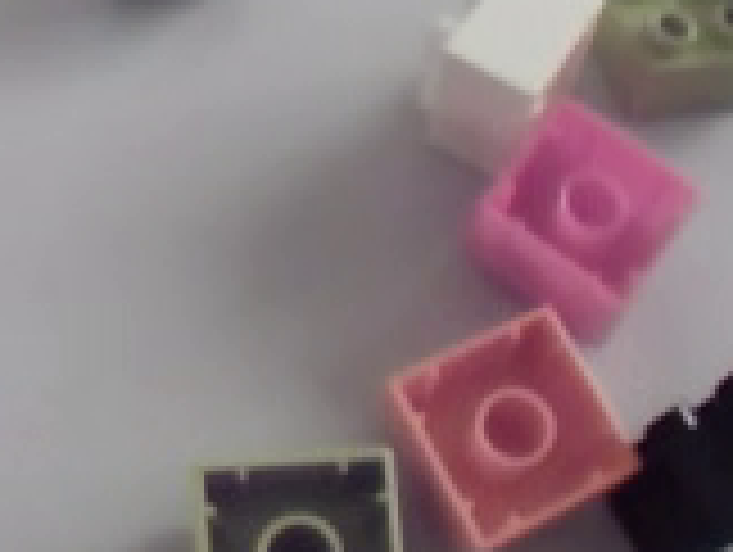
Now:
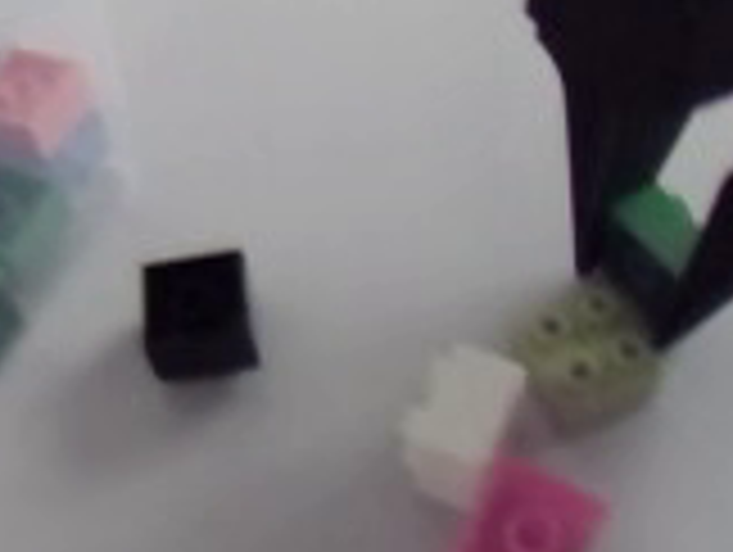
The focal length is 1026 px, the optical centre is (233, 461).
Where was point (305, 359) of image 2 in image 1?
out of view
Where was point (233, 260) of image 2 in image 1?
out of view
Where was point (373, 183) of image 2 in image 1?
out of view
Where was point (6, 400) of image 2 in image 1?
out of view
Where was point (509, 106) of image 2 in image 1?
out of view
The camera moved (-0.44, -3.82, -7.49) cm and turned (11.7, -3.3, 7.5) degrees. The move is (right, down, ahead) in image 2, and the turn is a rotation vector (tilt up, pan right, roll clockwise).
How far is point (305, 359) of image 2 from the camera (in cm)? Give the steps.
Same point in image 1: out of view, so can't triangulate
Depth by eye ≈ 30.8 cm
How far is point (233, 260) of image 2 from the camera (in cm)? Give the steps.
Same point in image 1: out of view, so can't triangulate
Depth by eye ≈ 30.4 cm
